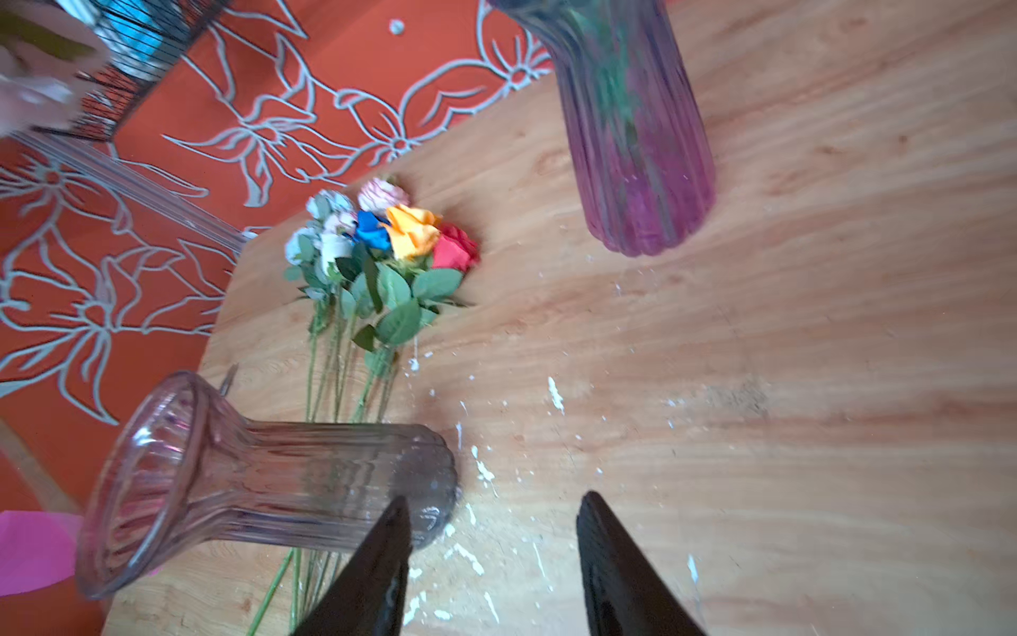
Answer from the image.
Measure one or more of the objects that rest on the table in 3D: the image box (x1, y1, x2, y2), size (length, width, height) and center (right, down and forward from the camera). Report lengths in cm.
1. red artificial rose: [432, 224, 480, 273]; [4.8, 3.0, 4.5]; [-5.7, -7.0, 40.4] cm

